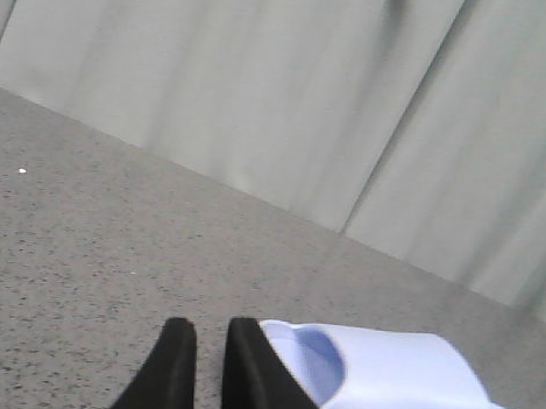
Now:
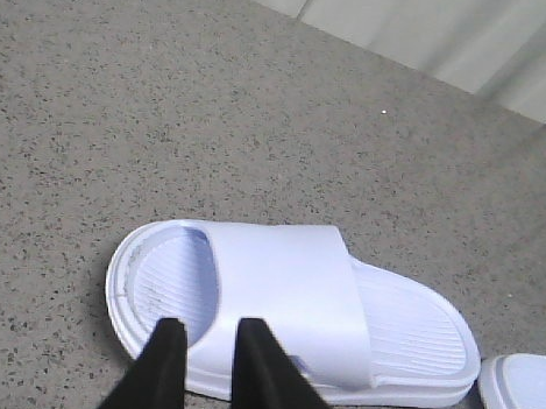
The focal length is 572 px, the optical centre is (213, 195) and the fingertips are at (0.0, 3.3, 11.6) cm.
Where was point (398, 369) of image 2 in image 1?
out of view
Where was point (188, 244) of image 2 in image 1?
[297, 347]
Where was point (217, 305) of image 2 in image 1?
[343, 374]
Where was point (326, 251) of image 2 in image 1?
[441, 356]
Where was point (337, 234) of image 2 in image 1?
[449, 347]
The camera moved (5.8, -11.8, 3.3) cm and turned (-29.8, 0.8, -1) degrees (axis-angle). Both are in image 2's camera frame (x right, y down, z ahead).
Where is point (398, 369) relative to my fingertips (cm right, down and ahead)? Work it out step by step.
Same point in image 1: out of view, so can't triangulate
Estimated depth ≈ 31.0 cm
Right of the camera ≈ 9.9 cm
Down from the camera ≈ 9.3 cm
Offset = (right, down, depth) - fingertips = (9.9, 9.3, 31.0) - (0.0, 3.3, 11.6) = (9.9, 6.0, 19.4) cm
If I closed now, would that point be between the fingertips? no
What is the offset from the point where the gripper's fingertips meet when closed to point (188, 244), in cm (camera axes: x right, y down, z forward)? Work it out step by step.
Same point in image 1: (297, 347)
Lens distortion: small
Corrected for the turn = (297, 347) rotated by (29.8, -0.8, 1) degrees = (289, 44)
Disparity in y = 44 - 244 = -200 px
Pixels from centre = 44 - 195 = -151 px
Depth = (focal length × move down - pixels from centre × move ahead) / disparity = (572 × (-11.8) - (-151) × 3.3) / (-200) = (-6749.6 - (-498.3)) / (-200) = -6251.3 / (-200) = 31.3 cm
Right of the camera = (x - centre x) × depth / focal length = (188 - 213) × 31.3 / 572 = -1.4 cm
Down from the camera = (y - centre y) × depth / focal length = (244 - 195) × 31.3 / 572 = 2.7 cm
Offset = (right, down, depth) - fingertips = (-1.4, 2.7, 31.3) - (0.0, 3.3, 11.6) = (-1.4, -0.6, 19.7) cm
If I closed now, would that point be between the fingertips? no
